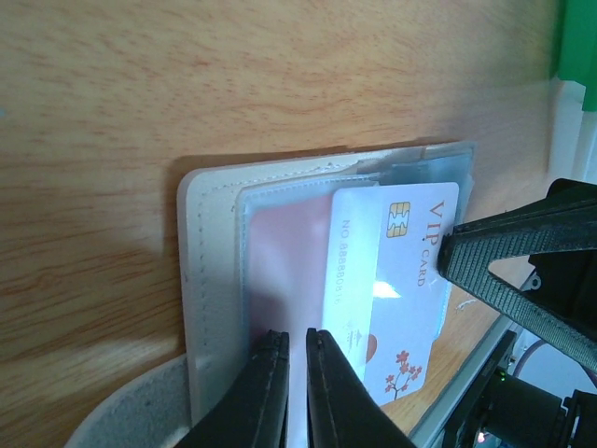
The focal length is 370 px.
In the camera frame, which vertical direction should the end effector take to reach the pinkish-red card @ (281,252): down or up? up
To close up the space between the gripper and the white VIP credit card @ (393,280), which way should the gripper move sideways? right
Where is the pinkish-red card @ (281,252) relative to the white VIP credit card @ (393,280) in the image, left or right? left
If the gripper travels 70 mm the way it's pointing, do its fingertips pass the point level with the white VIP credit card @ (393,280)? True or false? true
